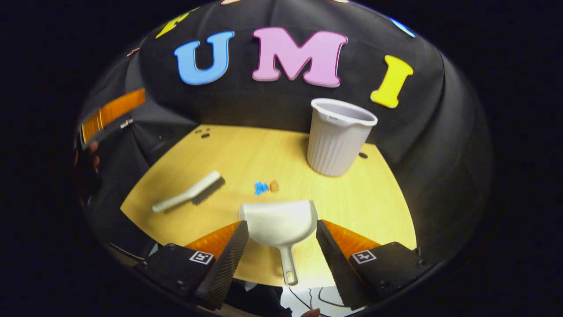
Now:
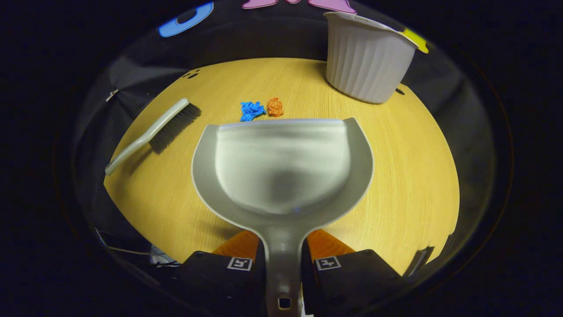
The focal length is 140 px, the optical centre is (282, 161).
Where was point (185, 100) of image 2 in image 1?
moved
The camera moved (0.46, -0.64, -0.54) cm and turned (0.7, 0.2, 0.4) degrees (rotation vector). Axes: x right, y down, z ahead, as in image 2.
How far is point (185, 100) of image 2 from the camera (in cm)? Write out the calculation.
Match in image 1: it moved, so can't triangulate
Depth ≈ 18.9 cm
